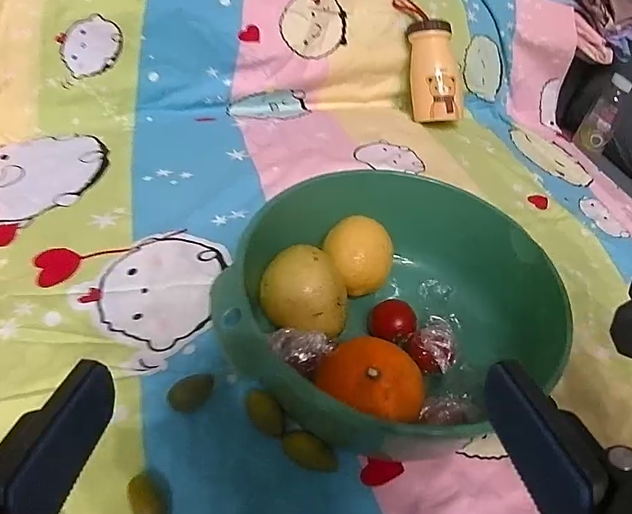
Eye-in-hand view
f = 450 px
Prompt: Quick one: how much further out is the spot at (109,116) than the spot at (497,423)?
Response: 37.2 centimeters

Prompt: Quick one: how much further out is the spot at (15,50) than the spot at (549,424)?
Response: 30.8 centimeters

Prompt: What distance is the spot at (151,225) from the camera at?
Response: 34.8 centimeters

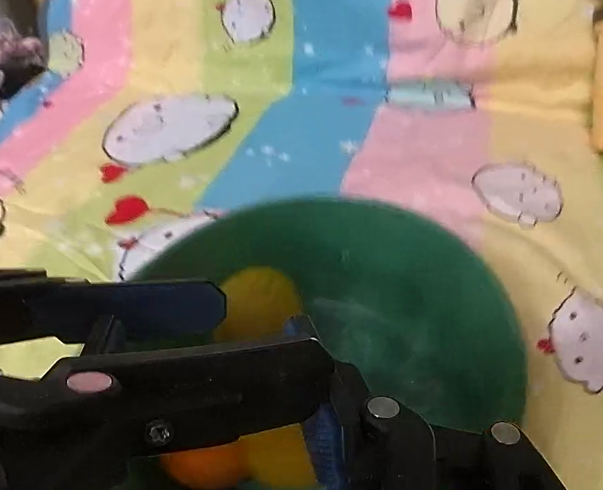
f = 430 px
Prompt: Quick one: how much further out is the spot at (367,49) than the spot at (472,194)?
Response: 12.4 centimeters

Prompt: What distance is the spot at (163,447) from the camera at?
Response: 6.1 centimeters

